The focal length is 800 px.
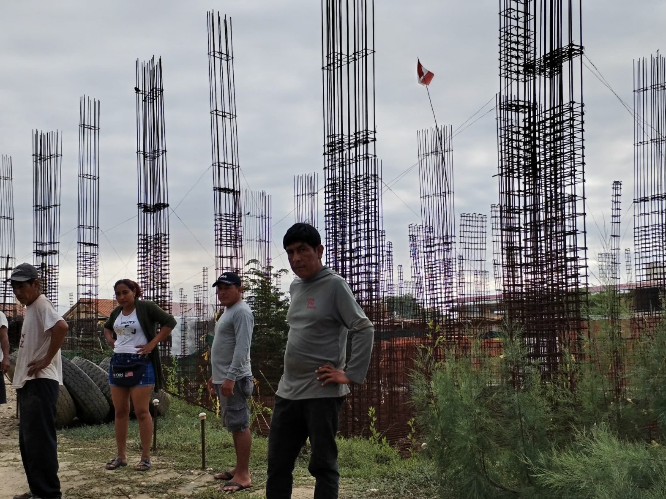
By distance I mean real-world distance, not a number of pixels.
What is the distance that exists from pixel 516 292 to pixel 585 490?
319cm

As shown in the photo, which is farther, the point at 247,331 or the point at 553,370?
the point at 553,370

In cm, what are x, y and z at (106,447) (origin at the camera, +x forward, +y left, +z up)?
(831, 234, -205)

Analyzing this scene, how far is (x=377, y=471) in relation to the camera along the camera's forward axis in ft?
21.8

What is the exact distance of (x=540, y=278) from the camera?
7384 millimetres

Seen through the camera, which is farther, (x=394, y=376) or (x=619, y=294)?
(x=394, y=376)

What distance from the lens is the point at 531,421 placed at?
5290 mm

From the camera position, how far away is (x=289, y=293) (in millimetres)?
4405

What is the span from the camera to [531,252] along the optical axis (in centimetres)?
744

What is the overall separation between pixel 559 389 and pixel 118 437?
3.63 meters

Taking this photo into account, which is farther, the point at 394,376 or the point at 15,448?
the point at 394,376

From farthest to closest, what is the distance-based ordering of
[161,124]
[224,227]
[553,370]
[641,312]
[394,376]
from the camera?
[161,124]
[224,227]
[394,376]
[641,312]
[553,370]

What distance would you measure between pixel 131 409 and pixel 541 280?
6252 millimetres

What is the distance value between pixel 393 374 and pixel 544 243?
3.39 metres

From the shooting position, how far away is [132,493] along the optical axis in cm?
586

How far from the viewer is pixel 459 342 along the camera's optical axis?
927 cm

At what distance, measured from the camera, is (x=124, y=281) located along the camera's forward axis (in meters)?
6.73

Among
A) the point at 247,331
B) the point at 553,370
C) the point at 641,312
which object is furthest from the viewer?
the point at 641,312

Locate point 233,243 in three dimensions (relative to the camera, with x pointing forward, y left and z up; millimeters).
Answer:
(13738, 1693, 98)

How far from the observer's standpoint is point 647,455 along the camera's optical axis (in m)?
3.49

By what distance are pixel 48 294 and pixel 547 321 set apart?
16245 millimetres

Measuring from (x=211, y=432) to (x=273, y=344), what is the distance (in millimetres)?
2631

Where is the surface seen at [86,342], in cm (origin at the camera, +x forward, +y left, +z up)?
(1888, 576, -218)
